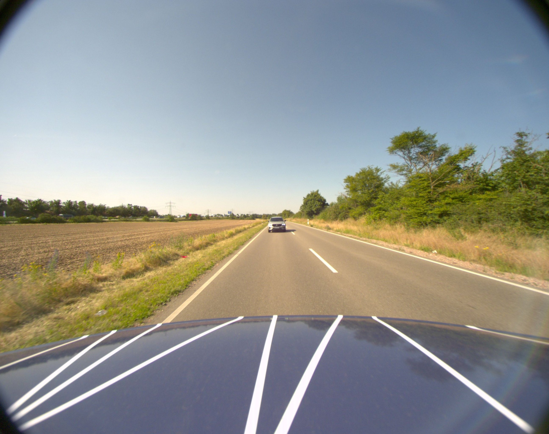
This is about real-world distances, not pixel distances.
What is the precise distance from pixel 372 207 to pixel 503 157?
36.4 feet

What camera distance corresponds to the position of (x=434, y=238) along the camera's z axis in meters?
10.00

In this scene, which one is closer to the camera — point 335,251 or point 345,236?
point 335,251

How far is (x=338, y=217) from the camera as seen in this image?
27.3 m

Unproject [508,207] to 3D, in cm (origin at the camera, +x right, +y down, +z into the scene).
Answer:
(944, -45, 783)

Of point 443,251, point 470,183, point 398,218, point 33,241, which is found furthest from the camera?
point 33,241

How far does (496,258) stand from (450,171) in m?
6.80

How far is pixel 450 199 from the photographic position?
10.8 meters

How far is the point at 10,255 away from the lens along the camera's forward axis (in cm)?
1086

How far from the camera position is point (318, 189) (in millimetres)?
48907

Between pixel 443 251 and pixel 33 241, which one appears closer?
pixel 443 251

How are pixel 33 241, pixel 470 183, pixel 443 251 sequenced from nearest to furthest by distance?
1. pixel 443 251
2. pixel 470 183
3. pixel 33 241

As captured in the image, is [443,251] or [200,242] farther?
[200,242]

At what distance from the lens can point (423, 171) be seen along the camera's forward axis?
39.0 ft

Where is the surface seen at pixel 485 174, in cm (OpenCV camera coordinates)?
(1096, -234, 1009)

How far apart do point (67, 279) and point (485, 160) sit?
18.1 meters

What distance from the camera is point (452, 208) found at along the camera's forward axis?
33.3 ft

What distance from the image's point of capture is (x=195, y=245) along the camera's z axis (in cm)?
1068

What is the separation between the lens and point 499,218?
27.4 ft

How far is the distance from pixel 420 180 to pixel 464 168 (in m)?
2.54

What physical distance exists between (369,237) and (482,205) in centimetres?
547

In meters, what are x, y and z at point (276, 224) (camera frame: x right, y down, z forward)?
(0.12, 0.56, 19.56)

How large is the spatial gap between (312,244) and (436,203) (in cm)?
777
